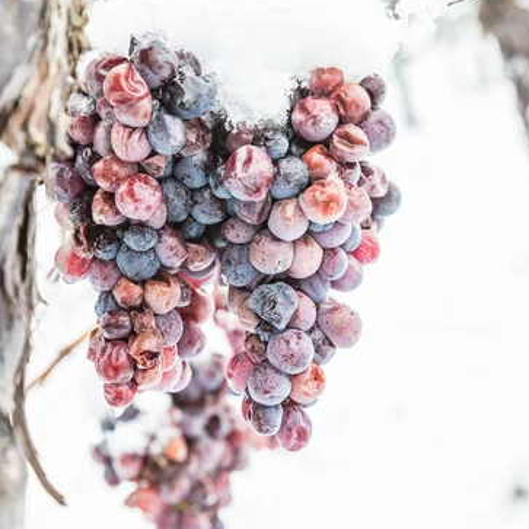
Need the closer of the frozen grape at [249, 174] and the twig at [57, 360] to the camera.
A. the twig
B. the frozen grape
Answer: B. the frozen grape
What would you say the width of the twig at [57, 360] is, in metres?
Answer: 0.002 m
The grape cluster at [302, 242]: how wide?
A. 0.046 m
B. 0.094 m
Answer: A. 0.046 m
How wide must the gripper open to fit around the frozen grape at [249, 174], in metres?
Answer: 0.015 m
